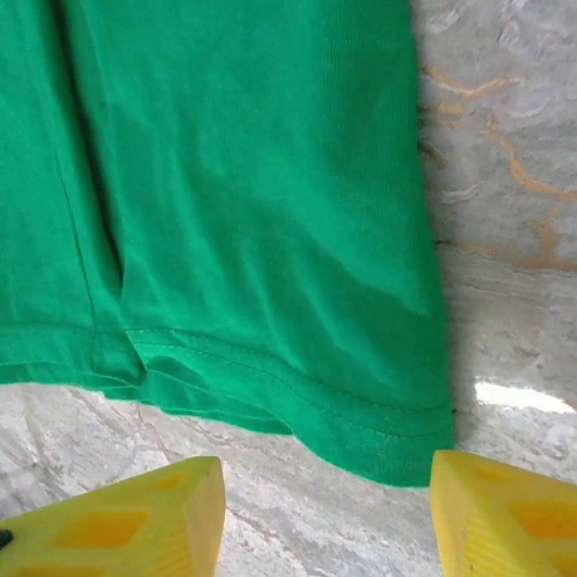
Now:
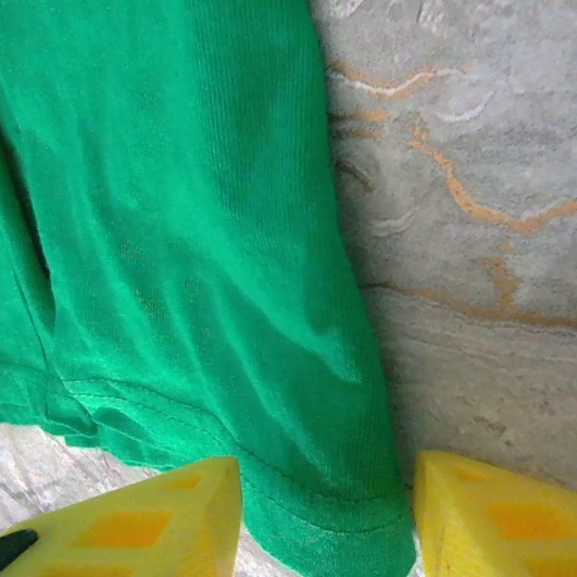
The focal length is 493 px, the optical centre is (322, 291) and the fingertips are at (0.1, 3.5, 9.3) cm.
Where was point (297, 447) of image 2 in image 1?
[367, 371]
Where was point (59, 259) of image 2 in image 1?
[139, 219]
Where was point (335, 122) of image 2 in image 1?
[420, 112]
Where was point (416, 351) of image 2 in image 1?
[469, 295]
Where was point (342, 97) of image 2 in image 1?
[428, 94]
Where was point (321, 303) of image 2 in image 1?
[405, 251]
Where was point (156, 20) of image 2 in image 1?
[274, 20]
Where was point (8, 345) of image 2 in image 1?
[49, 305]
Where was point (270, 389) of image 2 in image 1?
[343, 325]
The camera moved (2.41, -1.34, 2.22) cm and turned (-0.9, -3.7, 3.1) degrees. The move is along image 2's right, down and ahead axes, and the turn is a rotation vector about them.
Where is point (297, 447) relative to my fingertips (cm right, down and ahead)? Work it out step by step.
Same point in image 1: (367, 371)
Lens distortion: small
Without the rotation = (367, 371) rotated by (0.9, 3.7, -3.1) degrees = (403, 360)
Disparity in x = 403 - 297 = 106 px
Pixels from centre = 403 - 322 = 81 px
Depth = (focal length * move right - pixels from centre * move ahead) / disparity = (493 * 2.41 - 81 * 2.22) / 106 = (1188.13 - 179.82) / 106 = 1008.31 / 106 = 9.5 cm
Right of the camera = (x - centre x) * depth / focal length = (297 - 322) * 9.5 / 493 = -0.5 cm
Down from the camera = (y - centre y) * depth / focal length = (447 - 291) * 9.5 / 493 = 3.0 cm
Offset = (right, down, depth) - fingertips = (-0.5, 3.0, 9.5) - (0.1, 3.5, 9.3) = (-0.6, -0.5, 0.2) cm
Is that point where the fingertips would close? yes
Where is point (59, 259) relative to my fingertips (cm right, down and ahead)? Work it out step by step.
Same point in image 1: (139, 219)
Lens distortion: small
Without the rotation = (139, 219) rotated by (0.9, 3.7, -3.1) degrees = (170, 222)
Disparity in x = 170 - 59 = 111 px
Pixels from centre = 170 - 322 = -152 px
Depth = (focal length * move right - pixels from centre * move ahead) / disparity = (493 * 2.41 - (-152) * 2.22) / 111 = (1188.13 - (-337.44)) / 111 = 1525.57 / 111 = 13.7 cm
Right of the camera = (x - centre x) * depth / focal length = (59 - 322) * 13.7 / 493 = -7.3 cm
Down from the camera = (y - centre y) * depth / focal length = (259 - 291) * 13.7 / 493 = -0.9 cm
Offset = (right, down, depth) - fingertips = (-7.3, -0.9, 13.7) - (0.1, 3.5, 9.3) = (-7.4, -4.4, 4.4) cm
Is that point where the fingertips would close? no
